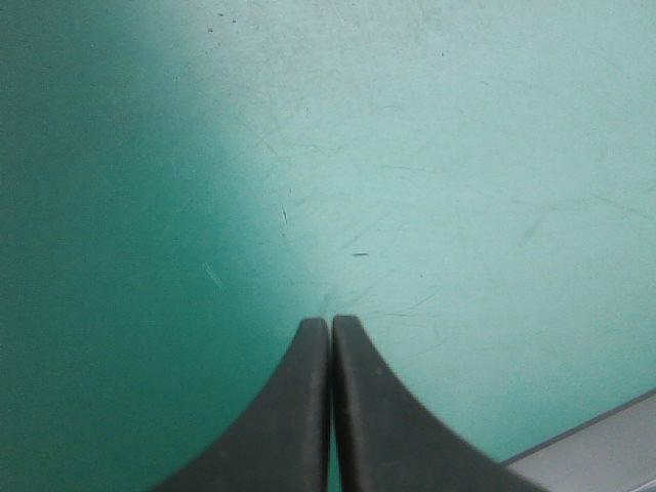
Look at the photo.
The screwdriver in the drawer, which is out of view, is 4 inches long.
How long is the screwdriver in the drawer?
The screwdriver in the drawer is 4 inches long.
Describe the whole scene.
A scuffed green surface fills most of the view, darker on the left and paler on the right, with a few small dark marks on it. Two dark, tapering gripper fingers reach in from the bottom, and a grey strip crosses the lower right corner.
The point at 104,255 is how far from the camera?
0.300 meters
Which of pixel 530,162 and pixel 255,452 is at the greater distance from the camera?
pixel 530,162
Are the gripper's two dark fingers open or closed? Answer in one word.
Closed
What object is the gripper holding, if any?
Nothing that can be seen
